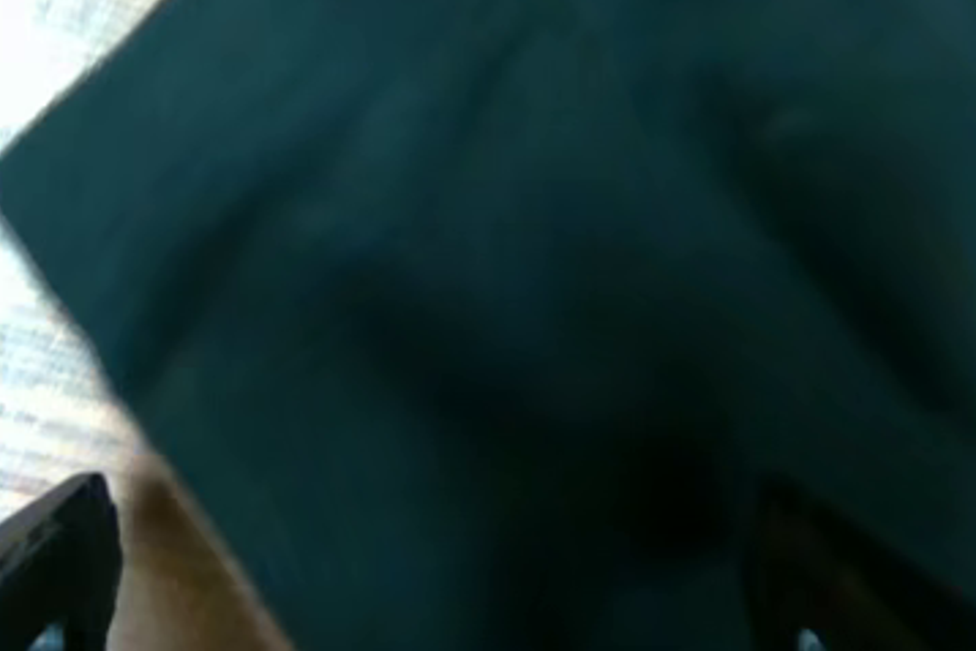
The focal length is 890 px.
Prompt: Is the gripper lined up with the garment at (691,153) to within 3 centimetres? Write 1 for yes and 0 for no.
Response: 0

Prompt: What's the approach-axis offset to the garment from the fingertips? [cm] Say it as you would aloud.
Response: three centimetres

